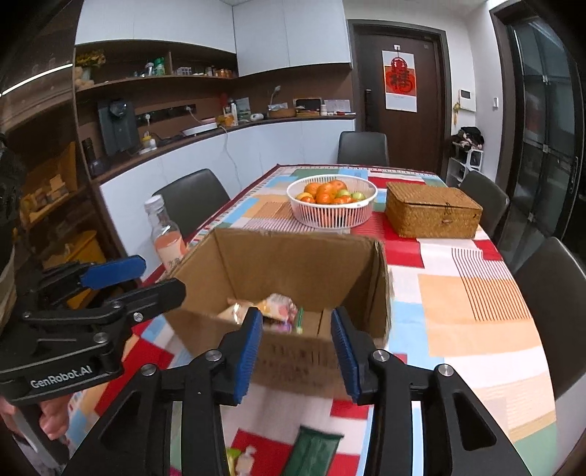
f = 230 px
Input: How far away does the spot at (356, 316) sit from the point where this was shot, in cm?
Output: 32.3cm
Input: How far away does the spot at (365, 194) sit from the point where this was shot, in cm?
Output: 65.0cm
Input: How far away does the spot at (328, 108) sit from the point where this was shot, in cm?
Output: 177.4cm
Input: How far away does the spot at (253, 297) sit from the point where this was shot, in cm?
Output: 36.7cm
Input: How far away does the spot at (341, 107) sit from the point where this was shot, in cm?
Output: 174.3cm
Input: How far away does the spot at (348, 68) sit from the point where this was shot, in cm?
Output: 151.8cm
